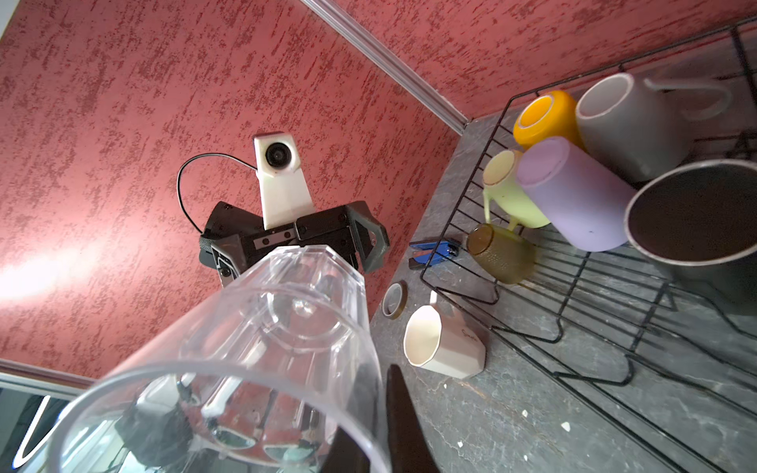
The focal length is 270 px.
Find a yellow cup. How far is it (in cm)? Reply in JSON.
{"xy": [503, 191], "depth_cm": 37.3}
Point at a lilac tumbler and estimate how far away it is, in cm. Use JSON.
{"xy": [574, 189], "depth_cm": 27.3}
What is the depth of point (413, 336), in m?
0.43
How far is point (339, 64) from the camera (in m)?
0.70
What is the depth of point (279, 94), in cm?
66.7
